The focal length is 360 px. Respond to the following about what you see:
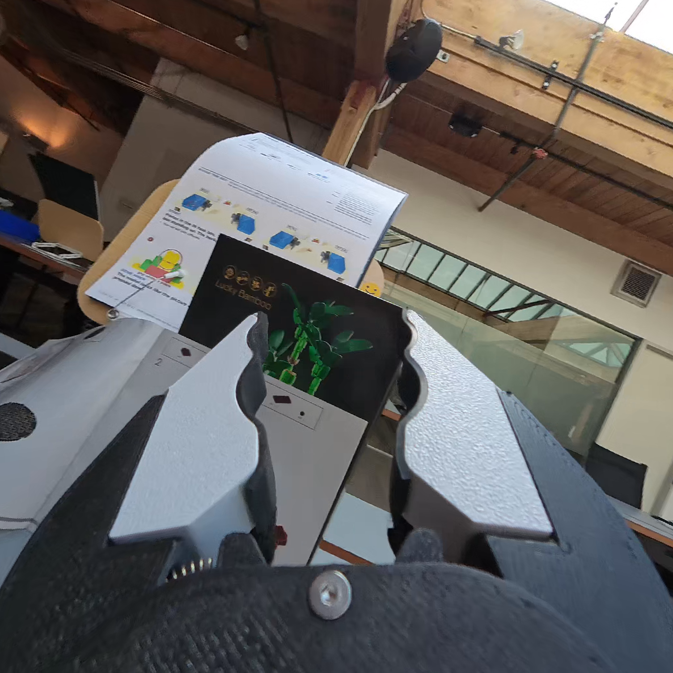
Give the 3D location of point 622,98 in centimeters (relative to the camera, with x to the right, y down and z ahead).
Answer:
(219.1, -181.9, 281.1)

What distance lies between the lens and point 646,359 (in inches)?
160.54

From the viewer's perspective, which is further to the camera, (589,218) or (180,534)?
(589,218)

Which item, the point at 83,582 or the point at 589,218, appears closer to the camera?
the point at 83,582

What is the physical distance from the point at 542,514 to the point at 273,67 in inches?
160.03

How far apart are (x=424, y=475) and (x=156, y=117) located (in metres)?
6.05

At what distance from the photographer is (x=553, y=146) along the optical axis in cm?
339.5

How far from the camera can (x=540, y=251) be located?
4082 mm

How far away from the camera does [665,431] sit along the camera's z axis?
404.5 centimetres

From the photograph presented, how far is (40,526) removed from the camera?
0.06m

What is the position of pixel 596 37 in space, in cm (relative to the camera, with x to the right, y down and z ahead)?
(197.9, -227.4, 280.7)

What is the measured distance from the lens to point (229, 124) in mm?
4758

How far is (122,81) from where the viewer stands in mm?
4507

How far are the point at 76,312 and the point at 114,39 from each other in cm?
486.5

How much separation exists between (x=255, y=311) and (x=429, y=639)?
0.28m

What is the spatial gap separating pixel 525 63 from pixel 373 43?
120.7cm

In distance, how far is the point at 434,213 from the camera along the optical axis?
4.09 metres

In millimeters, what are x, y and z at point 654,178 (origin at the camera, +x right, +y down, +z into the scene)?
(2523, -1244, 2895)

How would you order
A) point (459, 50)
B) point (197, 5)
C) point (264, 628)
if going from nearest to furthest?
point (264, 628)
point (459, 50)
point (197, 5)

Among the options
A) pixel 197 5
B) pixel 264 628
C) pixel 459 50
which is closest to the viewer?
pixel 264 628

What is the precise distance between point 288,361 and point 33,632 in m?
0.25

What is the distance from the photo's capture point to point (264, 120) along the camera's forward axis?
4644 millimetres
